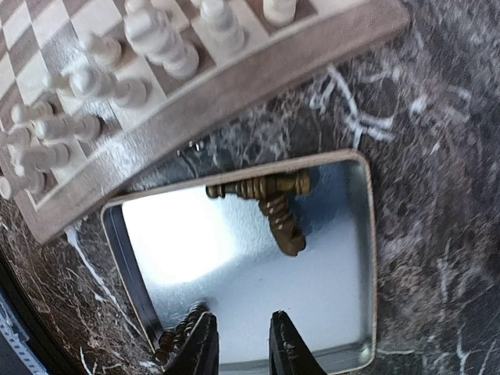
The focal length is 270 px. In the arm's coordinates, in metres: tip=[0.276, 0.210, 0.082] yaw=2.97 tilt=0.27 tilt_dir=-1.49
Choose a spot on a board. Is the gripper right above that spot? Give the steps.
Board: pixel (330, 30)
Where the gripper would land: (252, 248)
Error right in the picture ≈ 0.042 m
Error up in the picture ≈ 0.126 m
Picture right, in the arm's axes = (cos(yaw), sin(yaw)) = (cos(2.97), sin(2.97)) = (-0.985, 0.171)
Picture up, in the arm's axes = (-sin(yaw), cos(yaw)) = (-0.171, -0.985)
Move = error right * picture right + error up * picture up = 0.042 * (-0.985, 0.171) + 0.126 * (-0.171, -0.985) = (-0.063, -0.117) m
New position = tip + move = (0.276, 0.210) + (-0.063, -0.117) = (0.213, 0.093) m
Distance to move = sqrt((-0.063)^2 + (-0.117)^2) = 0.133 m
Lined up (within 0.02 m)? 0.133 >= 0.02, so no
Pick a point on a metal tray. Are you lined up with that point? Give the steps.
Metal tray: pixel (186, 248)
Where the gripper would land: (252, 248)
Error right in the picture ≈ -0.044 m
Error up in the picture ≈ 0.000 m
Picture right, in the arm's axes = (cos(yaw), sin(yaw)) = (cos(2.97), sin(2.97)) = (-0.985, 0.171)
Picture up, in the arm's axes = (-sin(yaw), cos(yaw)) = (-0.171, -0.985)
Move = error right * picture right + error up * picture up = -0.044 * (-0.985, 0.171) + 0.000 * (-0.171, -0.985) = (0.043, -0.008) m
New position = tip + move = (0.276, 0.210) + (0.043, -0.008) = (0.319, 0.202) m
Distance to move = sqrt(0.043^2 + (-0.008)^2) = 0.044 m
Lined up (within 0.02 m)? 0.044 >= 0.02, so no
